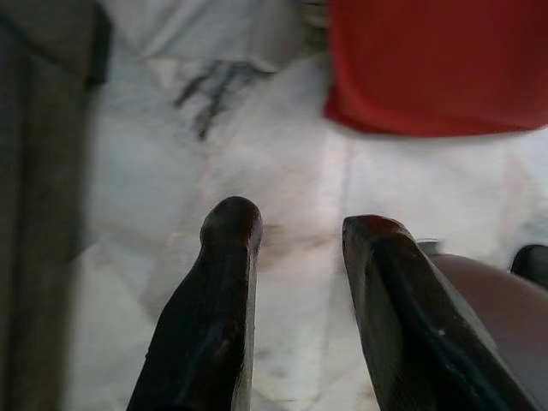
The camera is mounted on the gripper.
From the camera, how far is the marble floor at (282, 215)?
Answer: Around 647 mm
What's the distance to pixel (271, 356) from the camera position?
Answer: Around 652 mm
Not the pixel distance, the real one: how far is the marble floor at (282, 215) from pixel (493, 227)?
Answer: Around 375 mm
what's the real distance pixel (319, 98) to pixel (515, 195)
Answer: Around 387 mm
I'm trying to tell which is farther from the camera, pixel (515, 195) or pixel (353, 62).
Answer: Pixel (515, 195)
